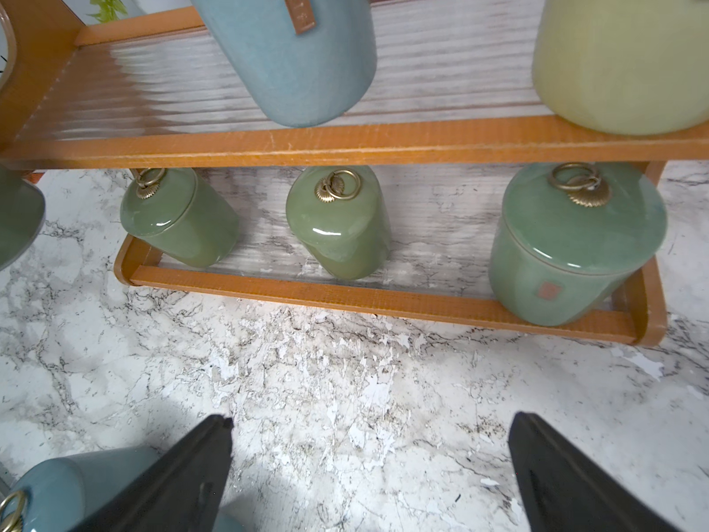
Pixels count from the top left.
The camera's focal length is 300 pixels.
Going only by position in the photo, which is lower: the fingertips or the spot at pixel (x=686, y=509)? the spot at pixel (x=686, y=509)
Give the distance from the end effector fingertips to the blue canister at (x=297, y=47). 14.3 centimeters
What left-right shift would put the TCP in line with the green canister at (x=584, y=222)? right: 11.4 centimeters
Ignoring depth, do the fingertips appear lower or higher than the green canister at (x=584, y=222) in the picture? lower
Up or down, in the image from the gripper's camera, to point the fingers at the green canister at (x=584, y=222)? up
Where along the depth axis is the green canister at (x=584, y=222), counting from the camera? 15.6 centimeters
